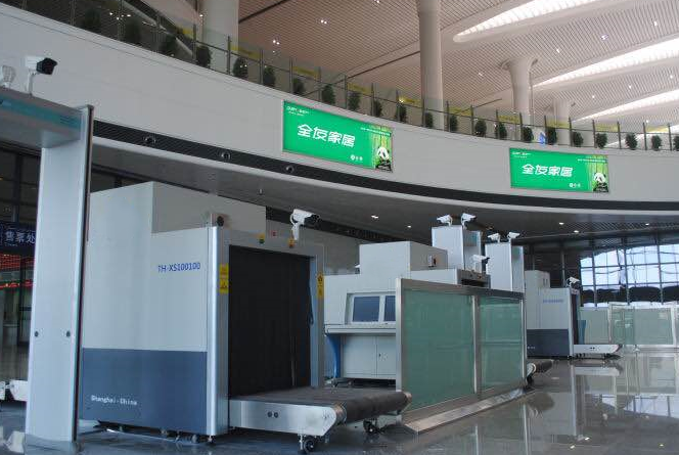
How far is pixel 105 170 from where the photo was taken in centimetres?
1498

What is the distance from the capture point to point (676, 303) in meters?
27.3

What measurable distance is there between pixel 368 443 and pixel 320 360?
3.68ft

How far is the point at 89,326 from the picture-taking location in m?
6.06

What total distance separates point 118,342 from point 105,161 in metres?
8.15

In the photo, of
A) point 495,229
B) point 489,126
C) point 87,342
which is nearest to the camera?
point 87,342

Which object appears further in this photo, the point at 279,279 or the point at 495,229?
the point at 495,229

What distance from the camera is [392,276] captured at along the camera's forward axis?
9765 millimetres

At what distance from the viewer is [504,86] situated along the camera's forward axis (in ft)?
98.8

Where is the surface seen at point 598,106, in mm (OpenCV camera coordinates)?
(13546, -6308, 33342)

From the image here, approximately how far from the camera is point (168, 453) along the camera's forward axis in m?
4.95

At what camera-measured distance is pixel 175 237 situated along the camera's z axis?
552cm

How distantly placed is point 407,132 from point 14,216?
35.1 feet

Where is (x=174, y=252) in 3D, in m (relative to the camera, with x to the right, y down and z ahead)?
(-1.44, 0.21, 5.51)

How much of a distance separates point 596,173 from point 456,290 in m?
16.7

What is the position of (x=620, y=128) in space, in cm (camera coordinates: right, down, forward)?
(1013, -358, 2305)

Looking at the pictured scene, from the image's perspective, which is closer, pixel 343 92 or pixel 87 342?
pixel 87 342

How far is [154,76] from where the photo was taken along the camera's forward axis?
1301 centimetres

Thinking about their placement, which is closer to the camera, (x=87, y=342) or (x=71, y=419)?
(x=71, y=419)

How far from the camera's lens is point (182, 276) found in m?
5.43

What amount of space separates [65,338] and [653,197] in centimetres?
2203

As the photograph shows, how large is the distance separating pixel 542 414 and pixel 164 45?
10.5m

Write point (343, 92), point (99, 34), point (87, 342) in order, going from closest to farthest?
point (87, 342), point (99, 34), point (343, 92)
